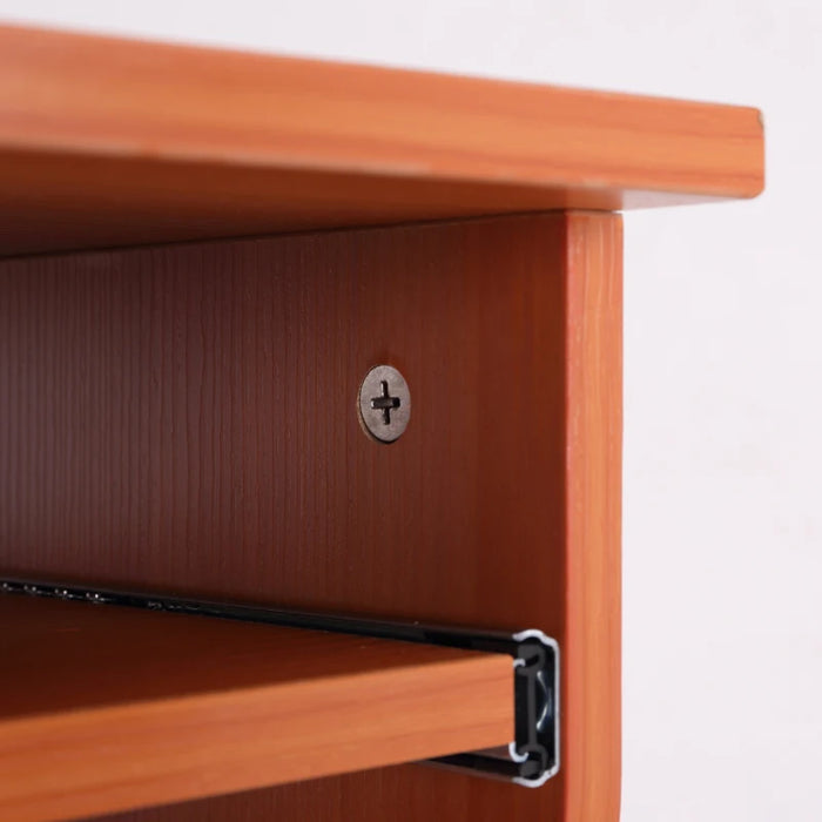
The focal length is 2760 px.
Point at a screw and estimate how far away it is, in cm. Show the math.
Pixel: (384, 403)
Edges: (383, 365), (386, 442)
Span in pixels = √((386 − 383)² + (442 − 365)²) = 77 px
True span ≈ 1.5 cm
Depth = focal length × true span ÷ span in pixels = 2760 × 1.5 ÷ 77 = 53.8 cm
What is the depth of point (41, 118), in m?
0.41
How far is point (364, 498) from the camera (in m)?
0.55
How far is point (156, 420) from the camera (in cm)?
60.9
